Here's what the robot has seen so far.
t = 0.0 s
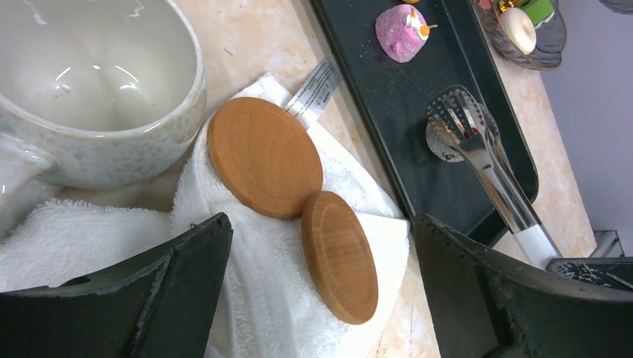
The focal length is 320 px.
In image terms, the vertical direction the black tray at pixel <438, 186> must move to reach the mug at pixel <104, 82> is up.
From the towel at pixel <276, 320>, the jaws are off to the right as seen in the photo.
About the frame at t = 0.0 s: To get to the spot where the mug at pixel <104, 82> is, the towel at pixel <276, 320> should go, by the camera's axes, 10.8 cm left, 12.3 cm up and 4.1 cm forward.
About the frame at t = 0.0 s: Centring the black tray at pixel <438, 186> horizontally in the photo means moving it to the left.
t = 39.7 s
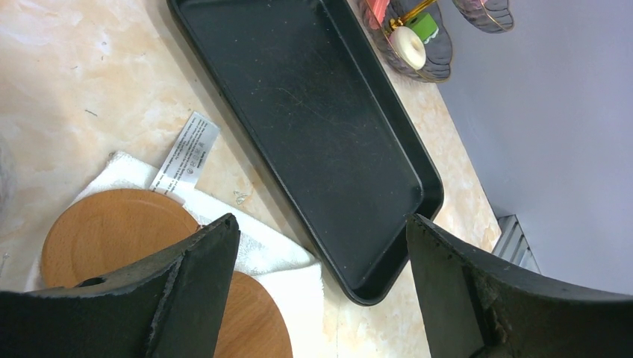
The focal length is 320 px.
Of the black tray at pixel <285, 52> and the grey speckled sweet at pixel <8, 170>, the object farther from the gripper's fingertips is the black tray.
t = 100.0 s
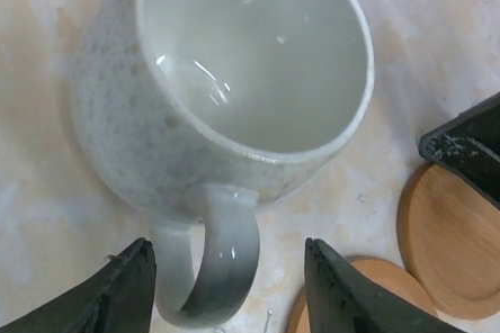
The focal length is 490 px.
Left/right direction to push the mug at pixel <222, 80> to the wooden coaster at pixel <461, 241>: right.
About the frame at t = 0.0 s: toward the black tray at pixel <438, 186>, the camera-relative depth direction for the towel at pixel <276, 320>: farther
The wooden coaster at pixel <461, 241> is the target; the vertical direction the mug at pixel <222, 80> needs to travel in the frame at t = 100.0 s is down.
